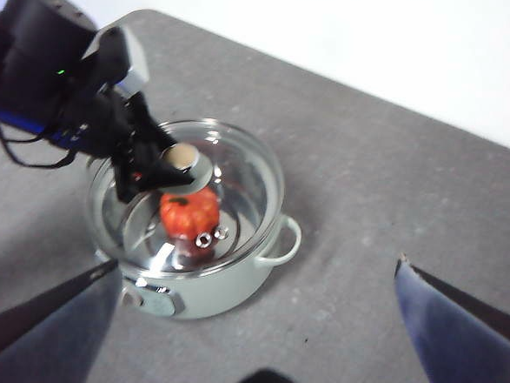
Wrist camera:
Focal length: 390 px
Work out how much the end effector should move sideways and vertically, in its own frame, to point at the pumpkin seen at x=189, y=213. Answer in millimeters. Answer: Shift 90 millimetres left and 135 millimetres down.
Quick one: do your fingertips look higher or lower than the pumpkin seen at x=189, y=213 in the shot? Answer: The fingertips are lower in the shot.
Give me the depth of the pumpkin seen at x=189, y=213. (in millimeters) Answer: It's 507 millimetres away.
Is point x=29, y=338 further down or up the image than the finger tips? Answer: Point x=29, y=338 is further down in the image.
